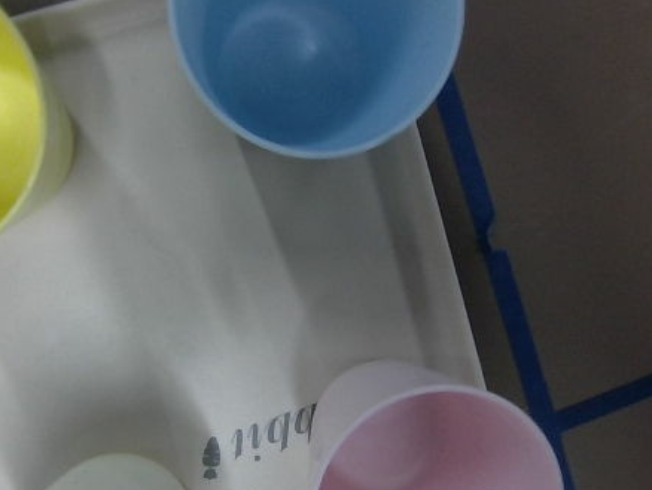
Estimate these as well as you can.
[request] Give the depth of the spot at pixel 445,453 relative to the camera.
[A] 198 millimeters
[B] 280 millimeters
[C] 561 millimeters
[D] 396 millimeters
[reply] B
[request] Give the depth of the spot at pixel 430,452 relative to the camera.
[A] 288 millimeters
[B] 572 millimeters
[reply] A
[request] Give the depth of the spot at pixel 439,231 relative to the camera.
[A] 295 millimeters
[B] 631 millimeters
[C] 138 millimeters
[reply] A
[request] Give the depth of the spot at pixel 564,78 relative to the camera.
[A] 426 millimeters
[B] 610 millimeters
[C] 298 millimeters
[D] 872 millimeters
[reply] C
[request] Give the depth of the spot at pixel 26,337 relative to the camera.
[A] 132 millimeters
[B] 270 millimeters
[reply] B
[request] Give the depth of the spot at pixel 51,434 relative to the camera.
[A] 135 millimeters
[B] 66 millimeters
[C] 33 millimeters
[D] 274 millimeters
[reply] D
